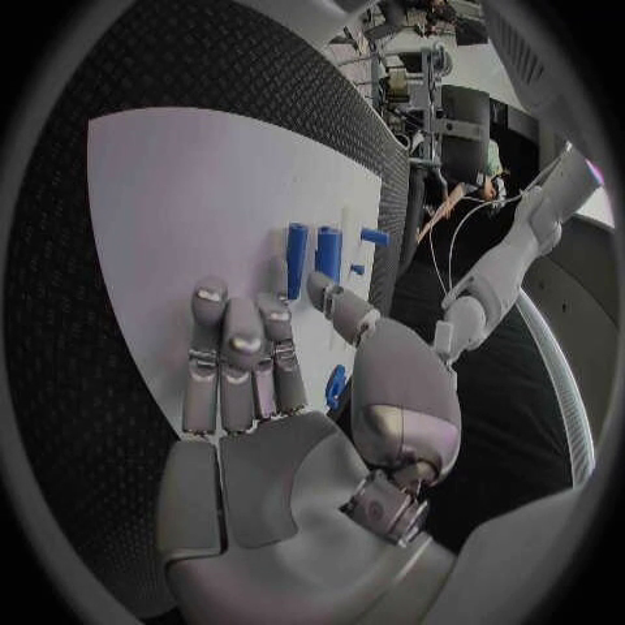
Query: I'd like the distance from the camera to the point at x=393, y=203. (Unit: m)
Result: 0.403 metres
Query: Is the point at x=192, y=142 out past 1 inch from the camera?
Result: Yes
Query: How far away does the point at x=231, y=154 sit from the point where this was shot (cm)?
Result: 8.7 centimetres
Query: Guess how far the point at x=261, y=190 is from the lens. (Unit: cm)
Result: 11.2 centimetres
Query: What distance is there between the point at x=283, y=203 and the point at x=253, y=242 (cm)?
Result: 3.8 centimetres
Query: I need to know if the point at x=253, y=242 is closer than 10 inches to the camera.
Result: Yes
